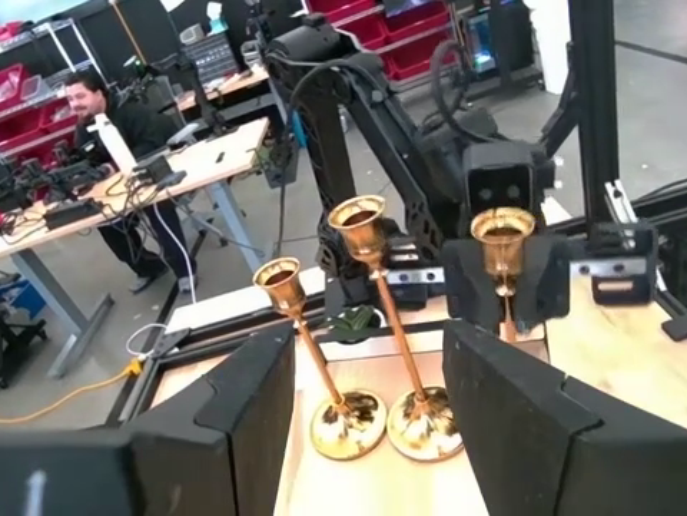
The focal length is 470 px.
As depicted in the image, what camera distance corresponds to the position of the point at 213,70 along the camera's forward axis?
4616mm

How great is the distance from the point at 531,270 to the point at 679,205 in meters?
0.56

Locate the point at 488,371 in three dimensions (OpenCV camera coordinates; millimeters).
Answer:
(25, 20, 81)

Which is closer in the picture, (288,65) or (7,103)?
(288,65)

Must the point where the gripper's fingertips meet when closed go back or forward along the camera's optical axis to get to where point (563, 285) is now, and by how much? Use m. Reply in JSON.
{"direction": "forward", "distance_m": 0.198}

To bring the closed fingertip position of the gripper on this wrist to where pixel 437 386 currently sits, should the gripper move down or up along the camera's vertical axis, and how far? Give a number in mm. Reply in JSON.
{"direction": "down", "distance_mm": 88}

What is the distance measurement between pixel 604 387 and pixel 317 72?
1.473ft

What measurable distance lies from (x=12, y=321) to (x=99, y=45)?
9.740ft

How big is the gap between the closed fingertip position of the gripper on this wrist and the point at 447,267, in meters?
0.21

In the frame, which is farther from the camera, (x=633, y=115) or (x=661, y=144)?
(x=633, y=115)

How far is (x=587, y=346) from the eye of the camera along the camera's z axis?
1.809ft

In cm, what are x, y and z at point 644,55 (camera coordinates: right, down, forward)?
(245.0, -164.7, 382.0)

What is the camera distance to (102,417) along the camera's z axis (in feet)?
7.04

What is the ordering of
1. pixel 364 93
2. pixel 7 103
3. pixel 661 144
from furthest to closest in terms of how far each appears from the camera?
pixel 7 103
pixel 661 144
pixel 364 93

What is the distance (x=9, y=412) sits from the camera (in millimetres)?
2419

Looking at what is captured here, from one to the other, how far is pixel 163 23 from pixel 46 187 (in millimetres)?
2860

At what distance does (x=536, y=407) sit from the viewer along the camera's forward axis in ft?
0.22

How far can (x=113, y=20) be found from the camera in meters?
4.39

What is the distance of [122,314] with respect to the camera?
115.47 inches

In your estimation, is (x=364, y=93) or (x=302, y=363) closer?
(x=364, y=93)

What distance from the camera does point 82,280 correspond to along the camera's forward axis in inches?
141.57

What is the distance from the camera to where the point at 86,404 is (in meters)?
2.26

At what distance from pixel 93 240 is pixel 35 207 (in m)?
2.07

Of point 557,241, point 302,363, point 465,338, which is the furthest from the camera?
point 302,363

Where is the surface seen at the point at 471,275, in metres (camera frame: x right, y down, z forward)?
(0.080, 0.011, 0.293)

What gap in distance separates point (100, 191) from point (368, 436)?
2.28 m

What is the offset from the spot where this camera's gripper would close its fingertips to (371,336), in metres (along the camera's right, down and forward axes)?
(0.022, 0.063, 0.384)
